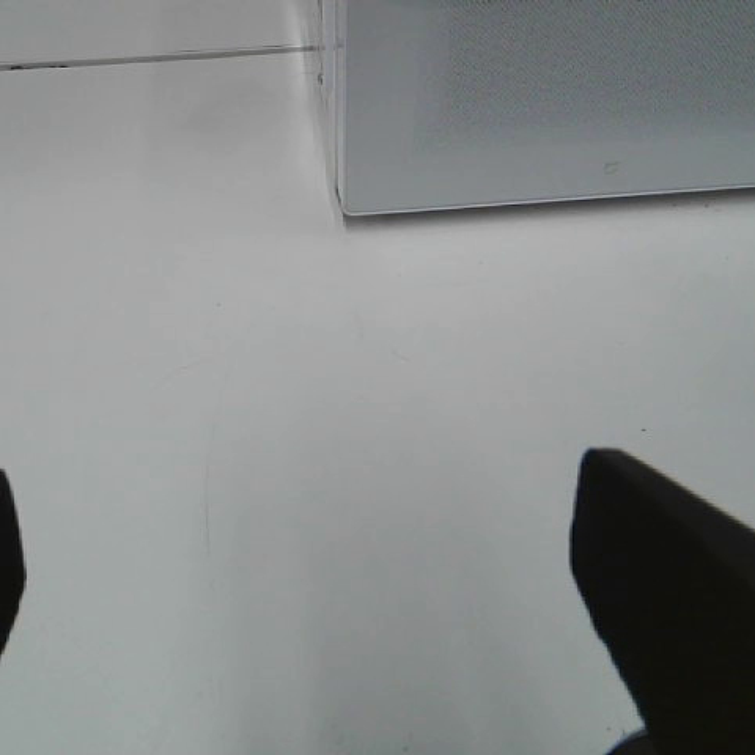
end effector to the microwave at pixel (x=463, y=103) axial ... 38.3 cm
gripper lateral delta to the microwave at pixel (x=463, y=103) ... right 10.4 cm
